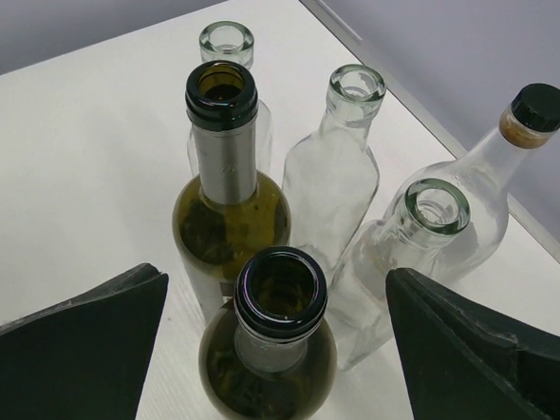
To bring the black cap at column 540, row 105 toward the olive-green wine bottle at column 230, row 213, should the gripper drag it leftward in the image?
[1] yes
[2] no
1
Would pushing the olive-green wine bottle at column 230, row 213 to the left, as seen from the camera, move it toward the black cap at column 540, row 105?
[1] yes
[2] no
2
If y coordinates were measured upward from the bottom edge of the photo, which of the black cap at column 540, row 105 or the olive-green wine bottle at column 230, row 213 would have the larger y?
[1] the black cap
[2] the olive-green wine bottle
1
